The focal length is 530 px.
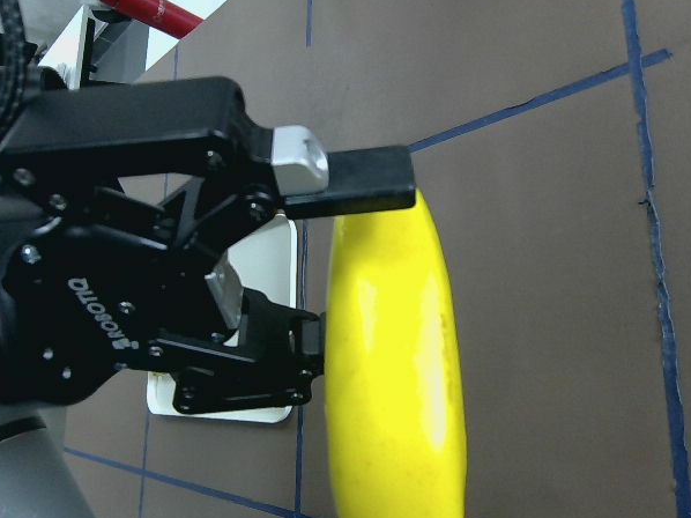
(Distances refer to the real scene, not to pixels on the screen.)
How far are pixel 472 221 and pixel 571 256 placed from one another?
10.3 centimetres

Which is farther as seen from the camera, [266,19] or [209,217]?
[266,19]

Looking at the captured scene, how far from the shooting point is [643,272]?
1.286 feet

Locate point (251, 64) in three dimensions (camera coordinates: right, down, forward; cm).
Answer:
(-14.8, -30.7, 84.8)

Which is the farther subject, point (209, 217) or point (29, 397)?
point (29, 397)

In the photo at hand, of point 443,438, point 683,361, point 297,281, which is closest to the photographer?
point 443,438

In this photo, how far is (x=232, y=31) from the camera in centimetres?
90.9

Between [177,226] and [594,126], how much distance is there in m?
0.372

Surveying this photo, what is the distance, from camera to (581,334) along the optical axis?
417 mm

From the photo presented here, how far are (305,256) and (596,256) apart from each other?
1.178 ft

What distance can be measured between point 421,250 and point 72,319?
5.29 inches

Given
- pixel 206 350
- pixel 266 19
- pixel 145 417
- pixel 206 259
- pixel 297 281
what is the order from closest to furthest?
1. pixel 206 259
2. pixel 206 350
3. pixel 297 281
4. pixel 266 19
5. pixel 145 417

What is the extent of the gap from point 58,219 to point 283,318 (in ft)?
0.366

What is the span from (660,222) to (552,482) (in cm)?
21.5

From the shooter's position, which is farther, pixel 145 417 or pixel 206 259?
pixel 145 417

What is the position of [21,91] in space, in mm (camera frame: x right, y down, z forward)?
(-105, -54, 174)

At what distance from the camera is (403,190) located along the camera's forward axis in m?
0.171

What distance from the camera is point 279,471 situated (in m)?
0.649

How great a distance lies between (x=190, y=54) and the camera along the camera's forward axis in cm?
101.6

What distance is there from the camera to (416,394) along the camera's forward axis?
0.545 feet

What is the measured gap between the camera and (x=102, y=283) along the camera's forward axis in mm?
195

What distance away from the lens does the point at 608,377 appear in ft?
1.305

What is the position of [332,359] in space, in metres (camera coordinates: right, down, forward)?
(-0.005, 0.034, 0.183)
